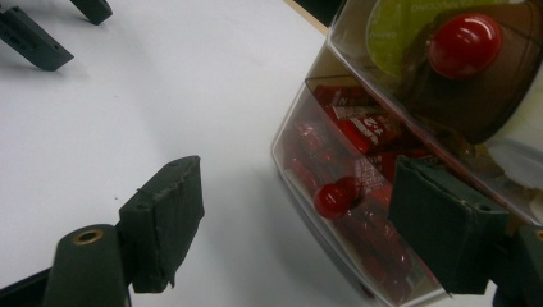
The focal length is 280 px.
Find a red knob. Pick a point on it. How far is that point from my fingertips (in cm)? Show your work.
Where the fingertips would meet: at (293, 169), depth ~ 11.2 cm
Red knob: at (466, 41), depth ~ 7.6 cm
Forward = object depth - fingertip depth = 7.6 - 11.2 = -3.6 cm
Right of the fingertips ~ 4.5 cm
Down from the fingertips ~ -3.7 cm
Total distance = sqrt(forward**2 + right**2 + down**2) = sqrt((-3.6)**2 + 4.5**2 + (-3.7)**2) = 6.8 cm
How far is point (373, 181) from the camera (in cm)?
13.8
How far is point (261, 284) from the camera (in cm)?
15.4
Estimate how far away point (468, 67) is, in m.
0.08
